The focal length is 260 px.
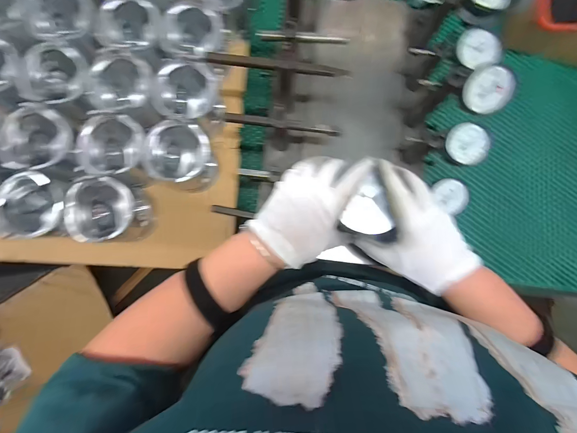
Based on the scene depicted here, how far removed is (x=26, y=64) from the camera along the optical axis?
0.351m

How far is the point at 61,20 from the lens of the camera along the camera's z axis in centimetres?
37.3

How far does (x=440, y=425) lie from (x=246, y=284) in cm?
18.7

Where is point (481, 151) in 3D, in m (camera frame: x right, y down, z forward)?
(0.245, -0.082, 0.329)

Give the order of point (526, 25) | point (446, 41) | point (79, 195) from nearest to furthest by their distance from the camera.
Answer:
1. point (79, 195)
2. point (446, 41)
3. point (526, 25)

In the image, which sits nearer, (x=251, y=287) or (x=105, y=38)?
(x=251, y=287)

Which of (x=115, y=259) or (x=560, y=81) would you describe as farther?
(x=560, y=81)

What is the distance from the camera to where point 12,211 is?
0.337 metres

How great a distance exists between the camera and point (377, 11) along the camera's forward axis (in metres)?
0.441

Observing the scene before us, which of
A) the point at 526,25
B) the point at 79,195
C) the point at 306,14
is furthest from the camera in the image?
the point at 526,25

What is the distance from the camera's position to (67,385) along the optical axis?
0.206 meters

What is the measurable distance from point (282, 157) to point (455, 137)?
0.775 feet

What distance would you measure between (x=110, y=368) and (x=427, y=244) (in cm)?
32.3

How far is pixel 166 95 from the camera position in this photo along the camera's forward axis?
35.8 cm

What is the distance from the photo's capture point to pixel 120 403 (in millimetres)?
188

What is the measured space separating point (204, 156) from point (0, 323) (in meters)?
1.377

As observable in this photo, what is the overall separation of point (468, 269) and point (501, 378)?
0.442 feet

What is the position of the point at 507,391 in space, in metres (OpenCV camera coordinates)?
(0.132, 0.106, 0.156)

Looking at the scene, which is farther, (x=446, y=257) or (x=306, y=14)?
(x=306, y=14)

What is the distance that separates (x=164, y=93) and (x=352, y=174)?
0.280 m

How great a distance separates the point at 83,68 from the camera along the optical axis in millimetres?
358

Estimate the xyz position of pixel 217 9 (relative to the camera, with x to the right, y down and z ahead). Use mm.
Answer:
(-99, -289, 362)

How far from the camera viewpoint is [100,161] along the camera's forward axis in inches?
14.02
